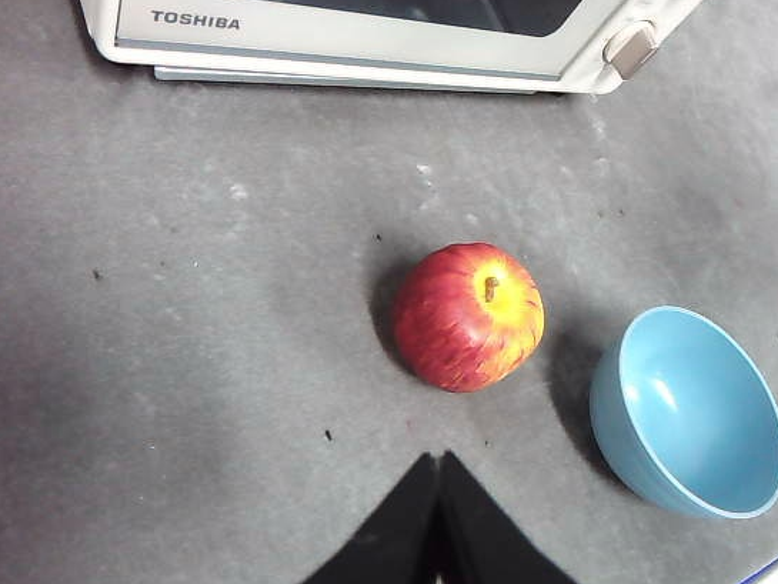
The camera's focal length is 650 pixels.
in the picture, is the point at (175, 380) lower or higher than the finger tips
higher
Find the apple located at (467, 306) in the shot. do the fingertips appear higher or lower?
lower
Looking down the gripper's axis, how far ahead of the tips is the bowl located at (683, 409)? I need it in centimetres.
26.7cm
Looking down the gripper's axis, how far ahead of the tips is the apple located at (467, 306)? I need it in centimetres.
18.2cm
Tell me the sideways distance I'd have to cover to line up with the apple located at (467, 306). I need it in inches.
right 0.5in
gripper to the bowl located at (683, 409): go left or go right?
right
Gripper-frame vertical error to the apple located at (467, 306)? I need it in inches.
down 1.3in
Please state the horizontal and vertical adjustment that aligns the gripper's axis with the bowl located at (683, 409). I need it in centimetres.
right 15.7cm, down 13.4cm
